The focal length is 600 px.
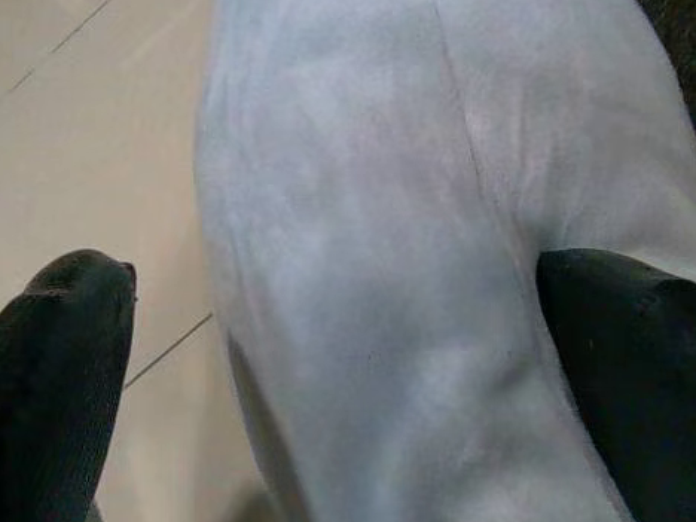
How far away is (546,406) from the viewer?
0.282 feet

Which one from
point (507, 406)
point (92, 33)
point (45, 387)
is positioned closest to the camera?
point (45, 387)

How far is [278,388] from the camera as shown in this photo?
103 millimetres

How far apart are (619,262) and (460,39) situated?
1.75 inches

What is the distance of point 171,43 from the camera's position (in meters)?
0.719

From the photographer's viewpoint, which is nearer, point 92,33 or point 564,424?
point 564,424

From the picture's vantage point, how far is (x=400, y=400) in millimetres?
91

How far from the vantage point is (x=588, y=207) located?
10.3 cm

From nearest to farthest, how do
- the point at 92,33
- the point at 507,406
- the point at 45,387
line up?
the point at 45,387
the point at 507,406
the point at 92,33

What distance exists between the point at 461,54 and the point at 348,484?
0.071 metres

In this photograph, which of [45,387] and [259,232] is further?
[259,232]

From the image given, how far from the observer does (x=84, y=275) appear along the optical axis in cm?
8.4

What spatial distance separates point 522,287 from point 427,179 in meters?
0.021

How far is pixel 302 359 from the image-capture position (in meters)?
0.099

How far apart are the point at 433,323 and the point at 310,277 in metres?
0.020

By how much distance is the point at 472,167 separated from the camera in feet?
0.313

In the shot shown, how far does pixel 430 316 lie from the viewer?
8.5 cm

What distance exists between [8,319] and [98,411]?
0.019m

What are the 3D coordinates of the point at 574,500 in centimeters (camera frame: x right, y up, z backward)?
(2.9, -3.1, -8.3)

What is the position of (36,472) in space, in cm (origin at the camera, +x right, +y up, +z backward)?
(-3.3, -2.2, -6.2)

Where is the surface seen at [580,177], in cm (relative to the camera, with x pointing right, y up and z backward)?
(3.9, 1.4, -10.3)

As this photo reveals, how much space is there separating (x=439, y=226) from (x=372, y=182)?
0.49 inches

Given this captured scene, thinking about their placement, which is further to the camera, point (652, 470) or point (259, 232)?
point (259, 232)
